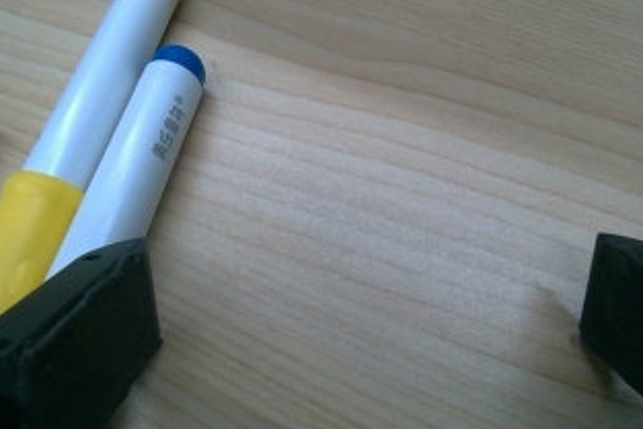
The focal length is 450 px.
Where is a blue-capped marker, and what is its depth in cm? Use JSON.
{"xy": [136, 159], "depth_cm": 9.9}
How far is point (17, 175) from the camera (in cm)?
9.6
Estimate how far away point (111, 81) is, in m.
0.110
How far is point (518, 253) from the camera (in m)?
0.105
